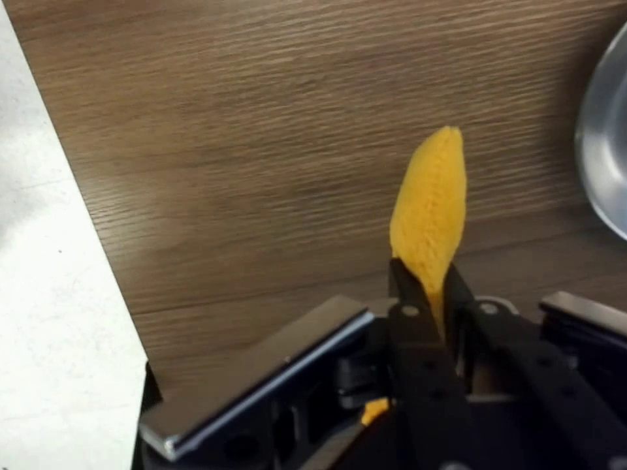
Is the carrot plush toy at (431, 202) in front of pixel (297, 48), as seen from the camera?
Yep
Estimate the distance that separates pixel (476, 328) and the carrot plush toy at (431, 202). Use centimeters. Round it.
Best guess: 5 cm.
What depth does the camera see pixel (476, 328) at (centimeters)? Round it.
It's about 12 cm away.
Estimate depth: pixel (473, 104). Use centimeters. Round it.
It's about 23 cm away.
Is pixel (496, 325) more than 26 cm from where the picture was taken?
Nope
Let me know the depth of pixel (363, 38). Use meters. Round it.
About 0.23 m from the camera.
